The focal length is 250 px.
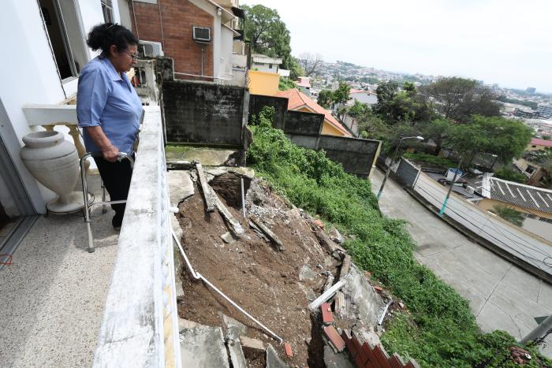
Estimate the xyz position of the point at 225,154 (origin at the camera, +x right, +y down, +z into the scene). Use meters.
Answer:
(-1.70, -0.97, 8.38)

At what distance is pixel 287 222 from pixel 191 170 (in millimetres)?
2752

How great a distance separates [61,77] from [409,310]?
8.86m

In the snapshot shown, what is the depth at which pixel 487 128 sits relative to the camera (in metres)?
21.8

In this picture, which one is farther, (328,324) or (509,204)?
(509,204)

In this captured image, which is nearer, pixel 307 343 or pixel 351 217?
pixel 307 343

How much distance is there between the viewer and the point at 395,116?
30.5 m

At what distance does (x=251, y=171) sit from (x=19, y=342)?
19.1 ft

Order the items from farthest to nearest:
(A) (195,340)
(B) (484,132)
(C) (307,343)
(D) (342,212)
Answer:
(B) (484,132) > (D) (342,212) > (C) (307,343) > (A) (195,340)

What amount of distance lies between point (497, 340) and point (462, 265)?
823 cm

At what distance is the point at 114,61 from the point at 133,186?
1.24 meters

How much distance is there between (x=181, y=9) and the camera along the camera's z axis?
10.3 meters

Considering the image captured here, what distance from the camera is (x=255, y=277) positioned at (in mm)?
4402

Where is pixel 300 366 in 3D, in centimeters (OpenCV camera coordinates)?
(36, 263, 362)

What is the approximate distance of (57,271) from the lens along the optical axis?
2023 millimetres

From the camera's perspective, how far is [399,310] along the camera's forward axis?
6.46 metres

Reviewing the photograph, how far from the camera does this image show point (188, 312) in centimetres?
291

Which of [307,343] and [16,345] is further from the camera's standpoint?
[307,343]

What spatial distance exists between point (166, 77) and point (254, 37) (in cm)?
3150

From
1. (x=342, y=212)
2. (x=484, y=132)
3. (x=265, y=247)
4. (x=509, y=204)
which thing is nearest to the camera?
(x=265, y=247)

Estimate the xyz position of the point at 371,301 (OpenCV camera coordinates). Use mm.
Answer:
(2271, 2808, 6004)

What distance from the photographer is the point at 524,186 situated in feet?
57.8

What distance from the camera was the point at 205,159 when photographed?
7.73 m
